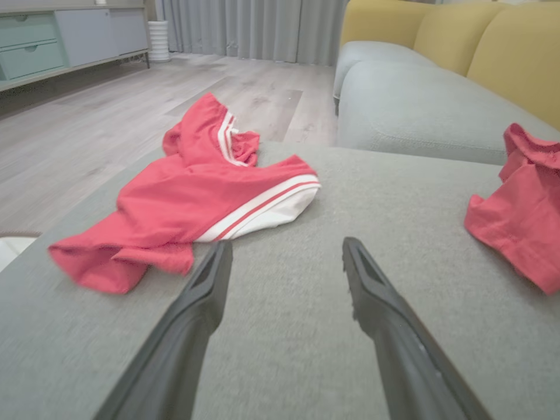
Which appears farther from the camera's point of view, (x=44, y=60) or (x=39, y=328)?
(x=44, y=60)

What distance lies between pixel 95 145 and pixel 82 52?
45.47 inches

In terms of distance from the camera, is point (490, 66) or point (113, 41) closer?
point (490, 66)

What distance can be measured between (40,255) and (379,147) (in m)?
0.65

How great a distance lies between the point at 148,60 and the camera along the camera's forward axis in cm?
282.4

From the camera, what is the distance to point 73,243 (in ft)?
0.74

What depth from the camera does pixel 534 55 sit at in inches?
37.95

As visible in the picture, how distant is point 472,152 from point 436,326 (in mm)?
577

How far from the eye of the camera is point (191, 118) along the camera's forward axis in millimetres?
378

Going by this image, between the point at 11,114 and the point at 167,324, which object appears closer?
the point at 167,324

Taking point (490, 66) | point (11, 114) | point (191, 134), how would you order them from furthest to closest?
point (11, 114), point (490, 66), point (191, 134)

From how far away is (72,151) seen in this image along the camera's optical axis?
1265 millimetres

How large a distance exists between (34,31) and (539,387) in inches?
96.51

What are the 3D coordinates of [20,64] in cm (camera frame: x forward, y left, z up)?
(158.8, 146.6, 82.4)

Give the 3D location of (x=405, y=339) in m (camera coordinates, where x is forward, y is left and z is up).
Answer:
(0.064, -0.029, -0.030)

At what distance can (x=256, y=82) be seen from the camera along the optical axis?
253.1 centimetres

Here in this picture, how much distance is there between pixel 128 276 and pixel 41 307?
7.2 centimetres

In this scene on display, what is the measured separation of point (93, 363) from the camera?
18.1 centimetres

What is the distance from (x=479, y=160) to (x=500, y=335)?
0.56 metres

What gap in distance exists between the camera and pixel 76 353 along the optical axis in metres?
0.18

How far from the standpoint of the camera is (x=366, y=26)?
8.194 feet

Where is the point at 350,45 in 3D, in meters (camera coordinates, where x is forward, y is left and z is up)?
(2.207, -0.544, 1.267)

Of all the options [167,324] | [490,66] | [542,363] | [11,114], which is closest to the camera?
[167,324]
